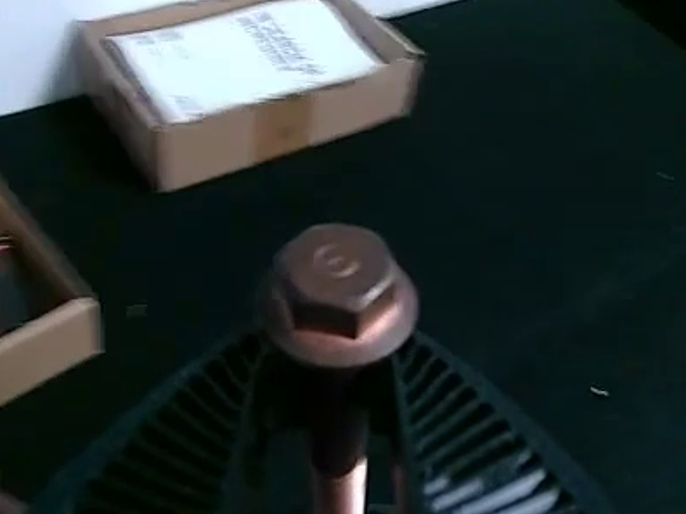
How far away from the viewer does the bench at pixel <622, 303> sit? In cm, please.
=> approx. 45.7 centimetres
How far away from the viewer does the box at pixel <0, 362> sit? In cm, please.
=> approx. 35.2 centimetres
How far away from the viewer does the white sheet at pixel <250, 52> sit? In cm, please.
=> approx. 51.0 centimetres
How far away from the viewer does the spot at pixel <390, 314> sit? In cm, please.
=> approx. 11.5 centimetres
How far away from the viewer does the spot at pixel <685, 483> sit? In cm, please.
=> approx. 38.4 centimetres
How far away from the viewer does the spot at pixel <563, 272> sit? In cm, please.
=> approx. 46.6 centimetres
